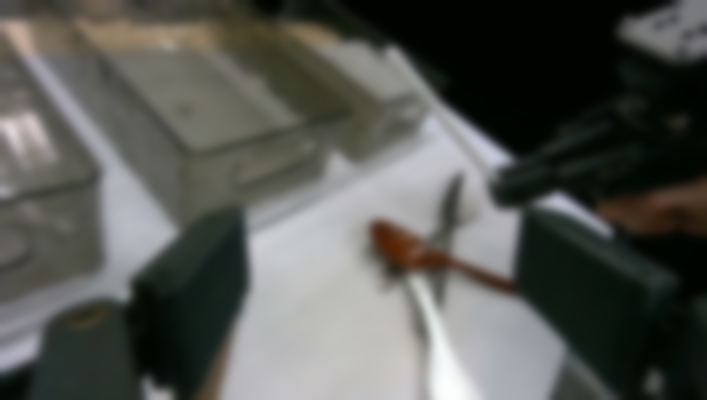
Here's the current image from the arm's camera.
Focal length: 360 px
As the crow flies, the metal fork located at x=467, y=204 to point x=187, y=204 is 29.6 centimeters.
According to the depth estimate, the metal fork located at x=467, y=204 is 41.2 centimeters from the camera.
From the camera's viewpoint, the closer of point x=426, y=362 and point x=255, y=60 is point x=426, y=362.
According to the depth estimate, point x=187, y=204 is 23.7 centimeters from the camera.
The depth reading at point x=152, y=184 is 26.0 centimeters.
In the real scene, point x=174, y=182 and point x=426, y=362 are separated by 21.2 centimeters, point to point.
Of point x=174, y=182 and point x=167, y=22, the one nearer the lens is point x=174, y=182.
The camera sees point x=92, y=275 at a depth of 21.5 centimeters.
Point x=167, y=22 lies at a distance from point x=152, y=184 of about 24.3 centimeters.
